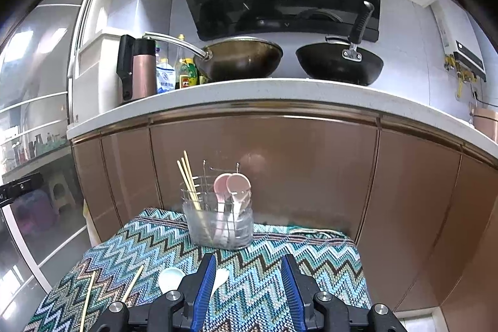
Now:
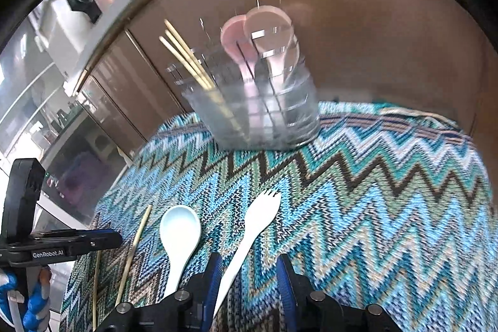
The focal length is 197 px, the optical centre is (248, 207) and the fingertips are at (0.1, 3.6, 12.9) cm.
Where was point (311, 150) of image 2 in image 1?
[246, 251]
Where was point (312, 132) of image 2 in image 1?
[247, 242]
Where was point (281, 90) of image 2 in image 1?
[237, 220]
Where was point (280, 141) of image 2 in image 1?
[229, 245]
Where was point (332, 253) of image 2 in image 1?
[254, 296]
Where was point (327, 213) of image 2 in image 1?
[252, 280]
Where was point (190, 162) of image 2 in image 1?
[171, 246]
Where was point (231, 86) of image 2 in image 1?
[210, 212]
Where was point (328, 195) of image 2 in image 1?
[253, 272]
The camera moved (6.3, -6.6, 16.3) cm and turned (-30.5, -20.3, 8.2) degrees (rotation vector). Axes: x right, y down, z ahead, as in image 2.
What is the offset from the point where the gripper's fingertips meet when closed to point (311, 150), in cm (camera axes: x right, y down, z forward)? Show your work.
Same point in image 1: (246, 251)
Lens distortion: too large to triangulate
Depth ~ 19.7 cm
Right of the camera ~ 6.8 cm
Down from the camera ~ -6.1 cm
From the fingertips = (right, down, depth) - fingertips = (6.8, -6.1, 19.7) - (0.1, 3.6, 12.9) = (6.7, -9.7, 6.8) cm
Would the fingertips close on that exact spot? no
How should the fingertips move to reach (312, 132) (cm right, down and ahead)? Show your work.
Same point in image 1: (247, 242)
Lens distortion: small
With the camera's turn undone = (247, 242) rotated by (30.5, 20.3, -8.2) degrees = (321, 125)
Shift in x = 321 - 312 = 9 px, too small to triangulate
Depth ~ 19.4 cm
Right of the camera ~ 6.9 cm
Down from the camera ~ -8.1 cm
From the fingertips = (right, down, depth) - fingertips = (6.9, -8.1, 19.4) - (0.1, 3.6, 12.9) = (6.8, -11.7, 6.5) cm
Would the fingertips close on that exact spot? no
